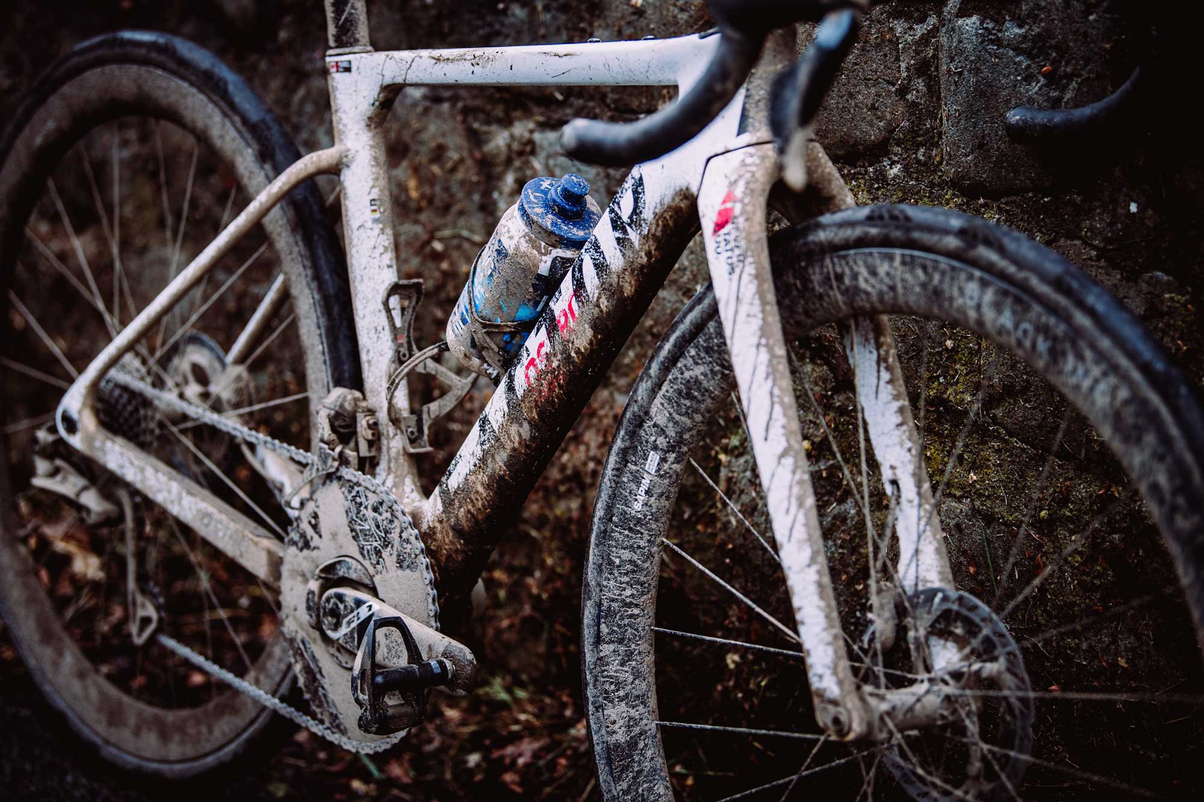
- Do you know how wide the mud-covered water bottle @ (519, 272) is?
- 6.9 centimeters wide.
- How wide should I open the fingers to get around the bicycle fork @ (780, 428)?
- The bicycle fork @ (780, 428): about 11.3 centimeters.
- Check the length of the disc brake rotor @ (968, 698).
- close to 14.6 centimeters
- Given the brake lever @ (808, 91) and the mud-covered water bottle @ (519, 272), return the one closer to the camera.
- Looks like the brake lever.
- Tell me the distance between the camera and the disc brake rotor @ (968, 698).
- The depth is 89.7 centimeters.
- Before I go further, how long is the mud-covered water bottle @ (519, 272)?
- close to 18.6 centimeters
